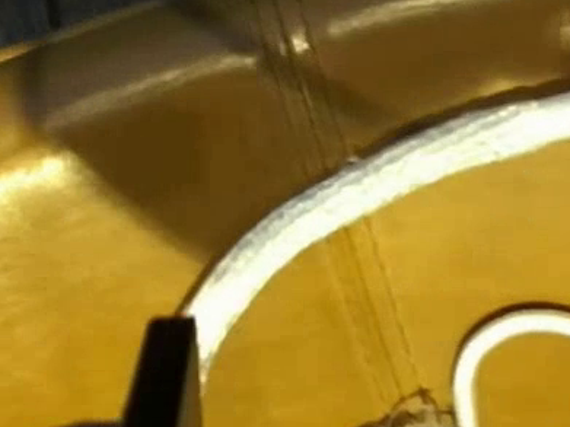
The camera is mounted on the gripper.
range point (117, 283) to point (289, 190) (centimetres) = 5.4
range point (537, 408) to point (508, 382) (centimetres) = 1.2
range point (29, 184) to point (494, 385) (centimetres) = 13.8
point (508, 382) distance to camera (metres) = 0.296
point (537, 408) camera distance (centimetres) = 29.8
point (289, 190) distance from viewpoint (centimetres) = 28.0
